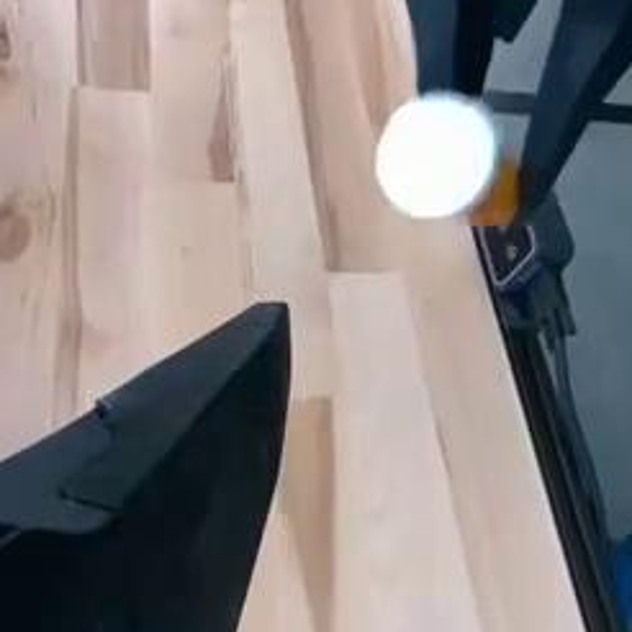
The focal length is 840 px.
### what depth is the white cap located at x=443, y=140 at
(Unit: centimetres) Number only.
19.7

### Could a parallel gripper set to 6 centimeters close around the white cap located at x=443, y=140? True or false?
True

